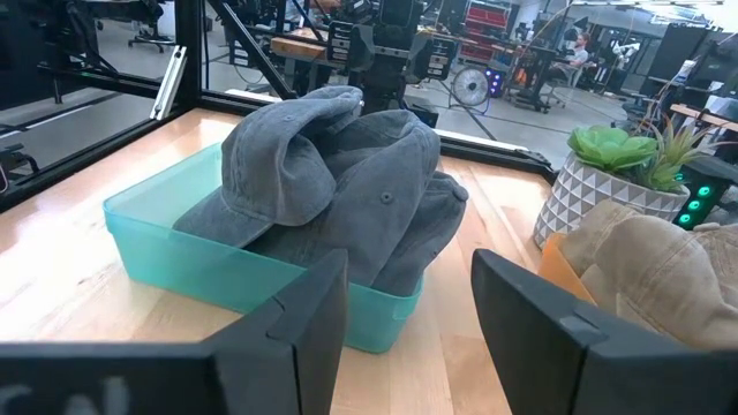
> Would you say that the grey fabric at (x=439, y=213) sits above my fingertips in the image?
yes
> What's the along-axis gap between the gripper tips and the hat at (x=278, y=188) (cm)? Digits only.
15.1
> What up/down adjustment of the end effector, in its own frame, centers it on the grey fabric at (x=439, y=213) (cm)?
5.8 down
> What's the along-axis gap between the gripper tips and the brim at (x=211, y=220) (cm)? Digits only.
18.1
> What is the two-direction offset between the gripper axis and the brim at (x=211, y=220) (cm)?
13.6 to the left, then 6.1 down
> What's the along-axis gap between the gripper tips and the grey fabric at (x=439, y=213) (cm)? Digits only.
19.0
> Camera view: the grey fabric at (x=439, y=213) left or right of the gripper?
right
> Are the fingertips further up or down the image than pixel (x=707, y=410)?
up
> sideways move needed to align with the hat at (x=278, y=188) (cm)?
7.2 to the left
